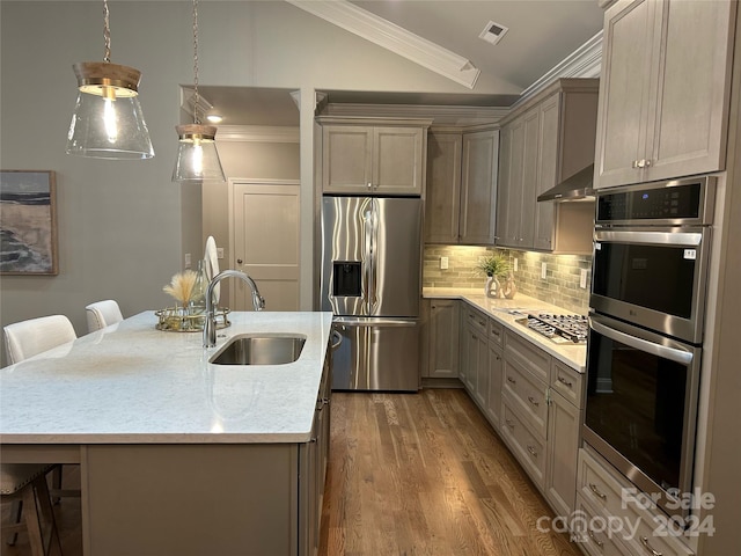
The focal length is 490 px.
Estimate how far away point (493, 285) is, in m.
4.434
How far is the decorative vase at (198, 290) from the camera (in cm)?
283.0
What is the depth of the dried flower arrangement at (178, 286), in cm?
272.5
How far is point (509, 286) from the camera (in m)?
4.406
